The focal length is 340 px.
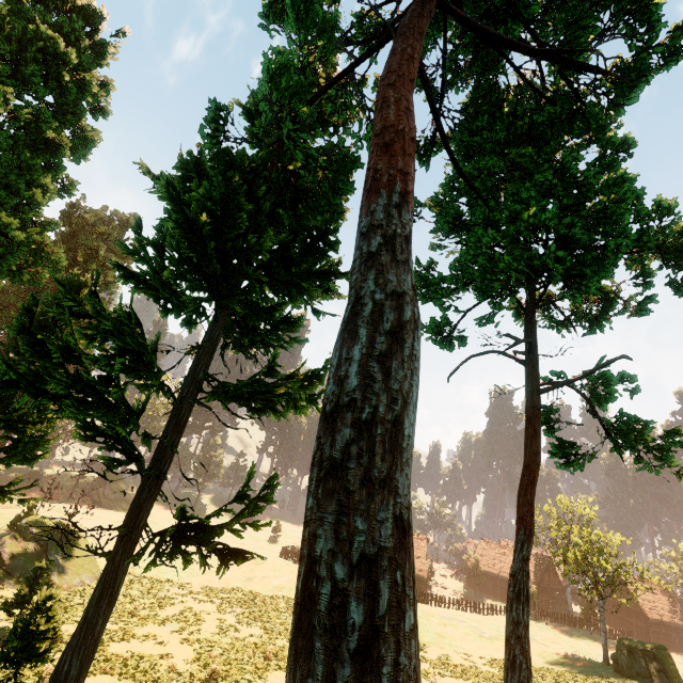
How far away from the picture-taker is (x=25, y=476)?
55.5 m

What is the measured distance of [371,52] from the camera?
10.3 m

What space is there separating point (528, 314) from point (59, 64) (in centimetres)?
2053

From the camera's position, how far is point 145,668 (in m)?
16.4

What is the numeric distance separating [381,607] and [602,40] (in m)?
17.0

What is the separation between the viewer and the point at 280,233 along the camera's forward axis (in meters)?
15.5

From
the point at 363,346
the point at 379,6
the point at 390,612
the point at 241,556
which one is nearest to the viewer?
the point at 390,612

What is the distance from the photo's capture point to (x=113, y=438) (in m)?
12.4

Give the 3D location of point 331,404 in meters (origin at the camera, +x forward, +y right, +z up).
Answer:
(3.15, -0.09, -0.59)

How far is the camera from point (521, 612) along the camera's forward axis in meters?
10.8

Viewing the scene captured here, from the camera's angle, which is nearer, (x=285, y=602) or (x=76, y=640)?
(x=76, y=640)

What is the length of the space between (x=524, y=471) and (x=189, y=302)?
13.9 metres

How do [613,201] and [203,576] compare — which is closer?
[613,201]

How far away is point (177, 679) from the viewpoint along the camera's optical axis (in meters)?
16.1

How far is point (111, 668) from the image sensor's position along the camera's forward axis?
15.9 m

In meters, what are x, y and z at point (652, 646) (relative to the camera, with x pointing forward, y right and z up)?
(25.72, 23.43, -22.95)

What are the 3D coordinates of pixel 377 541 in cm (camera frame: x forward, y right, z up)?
(255, 27, -149)

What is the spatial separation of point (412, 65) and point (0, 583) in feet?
118

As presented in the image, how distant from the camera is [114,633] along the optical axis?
64.9 feet

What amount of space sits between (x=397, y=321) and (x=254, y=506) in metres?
8.72

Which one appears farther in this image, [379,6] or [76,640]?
[379,6]

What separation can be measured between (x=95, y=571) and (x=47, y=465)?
5545 cm

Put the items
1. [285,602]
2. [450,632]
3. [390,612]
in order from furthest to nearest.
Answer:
[450,632]
[285,602]
[390,612]
